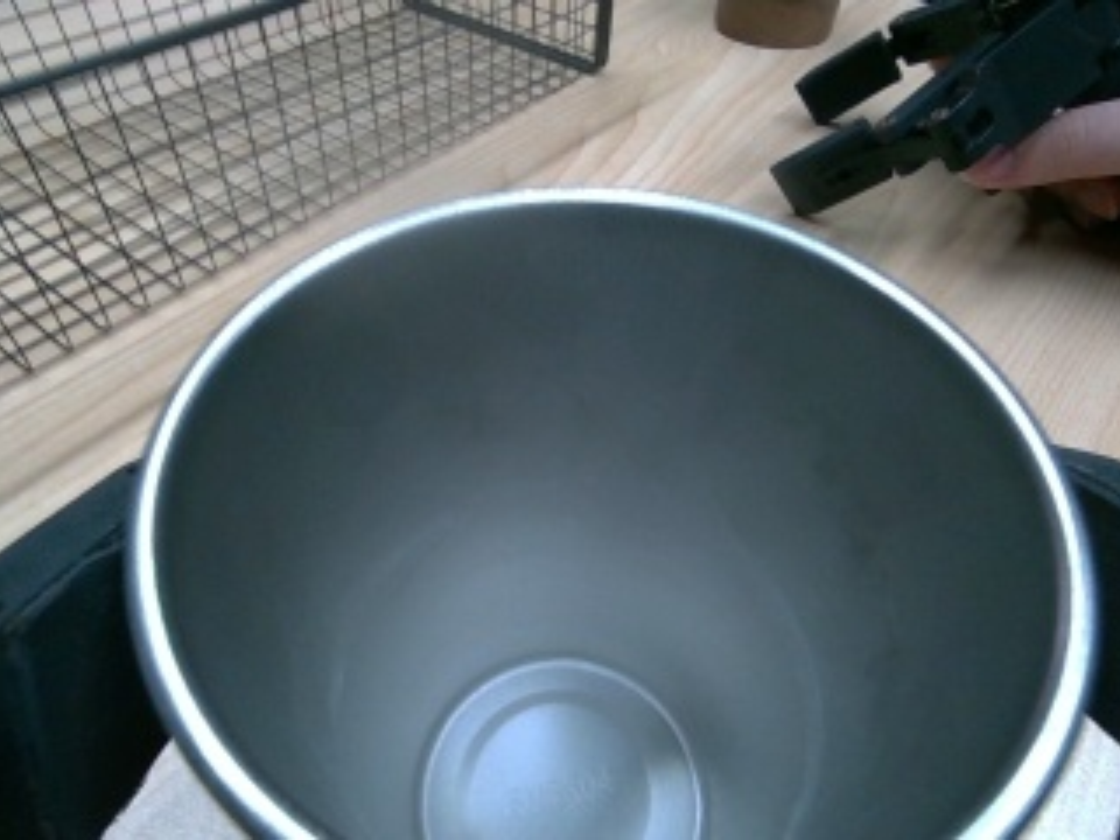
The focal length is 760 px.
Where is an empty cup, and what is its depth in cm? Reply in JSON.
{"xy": [589, 526], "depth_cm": 12.6}
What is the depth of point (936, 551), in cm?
7.7
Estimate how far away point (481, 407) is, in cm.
11.2
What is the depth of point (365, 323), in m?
0.084
